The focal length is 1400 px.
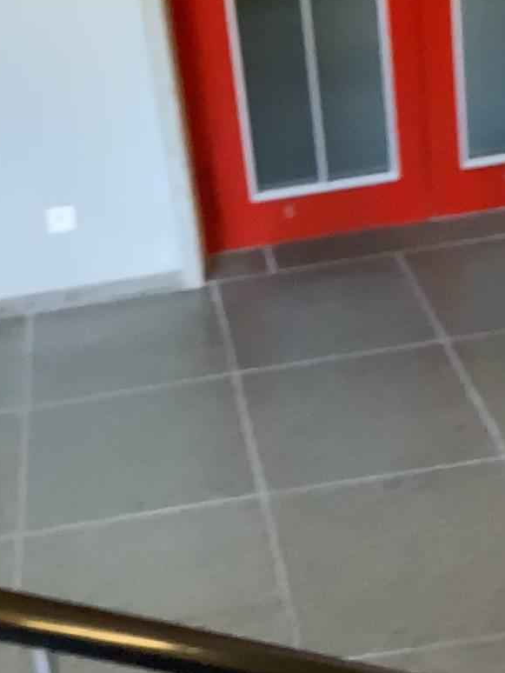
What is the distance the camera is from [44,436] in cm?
422

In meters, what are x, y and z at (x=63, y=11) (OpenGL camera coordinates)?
(-0.62, 1.08, -4.57)

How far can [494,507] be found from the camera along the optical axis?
3.68m

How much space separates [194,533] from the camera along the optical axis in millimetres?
3700

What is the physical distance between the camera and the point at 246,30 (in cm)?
488

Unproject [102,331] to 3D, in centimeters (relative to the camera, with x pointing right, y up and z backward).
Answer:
(-51, 2, -480)

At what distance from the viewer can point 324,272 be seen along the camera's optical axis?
16.4ft

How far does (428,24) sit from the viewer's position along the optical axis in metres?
4.91

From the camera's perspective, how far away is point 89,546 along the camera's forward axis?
3.69 metres

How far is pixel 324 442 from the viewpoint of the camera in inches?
159

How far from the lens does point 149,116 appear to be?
4.80m
